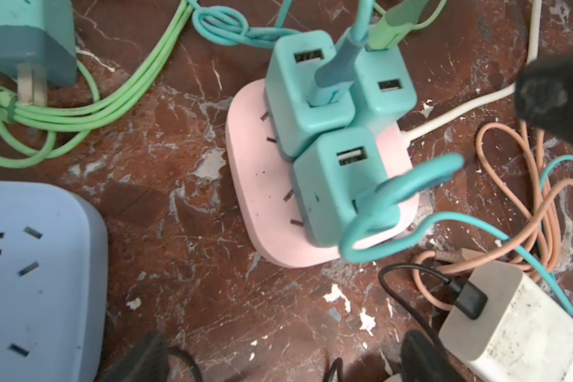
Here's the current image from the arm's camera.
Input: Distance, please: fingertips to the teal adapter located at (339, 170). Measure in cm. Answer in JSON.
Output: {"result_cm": 6.0}
